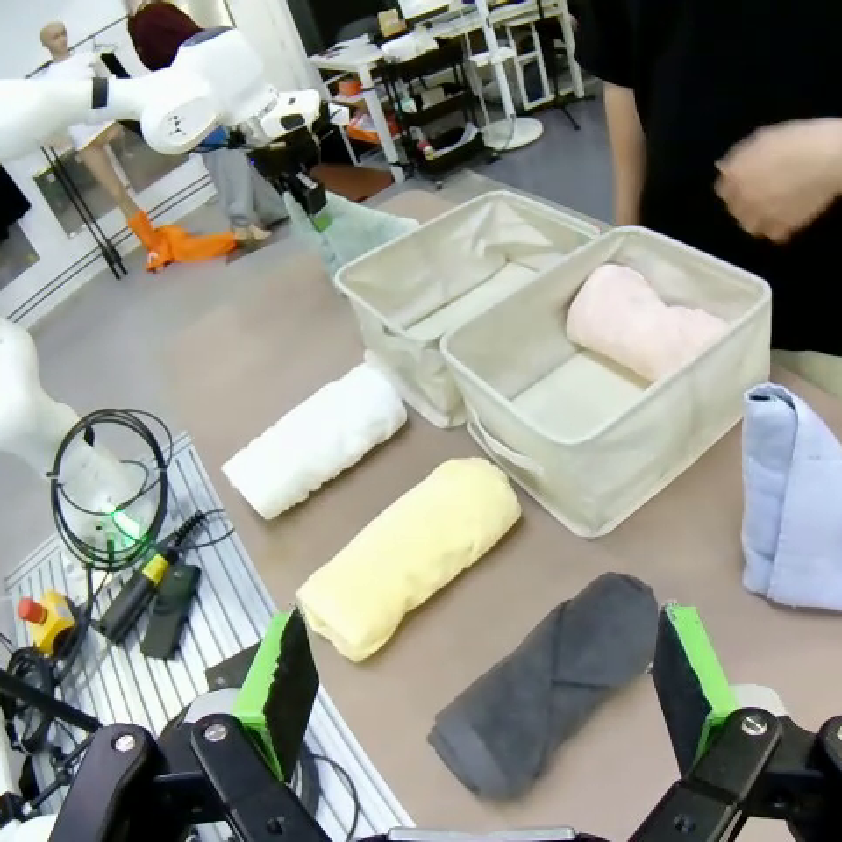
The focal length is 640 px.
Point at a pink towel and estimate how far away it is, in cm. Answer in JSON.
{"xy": [620, 320], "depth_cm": 67.8}
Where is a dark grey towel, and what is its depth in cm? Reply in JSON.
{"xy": [502, 728], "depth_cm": 43.1}
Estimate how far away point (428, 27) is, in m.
2.83
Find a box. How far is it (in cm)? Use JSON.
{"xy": [592, 439], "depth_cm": 50.3}
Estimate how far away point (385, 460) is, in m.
0.73
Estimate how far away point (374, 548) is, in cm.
56.2
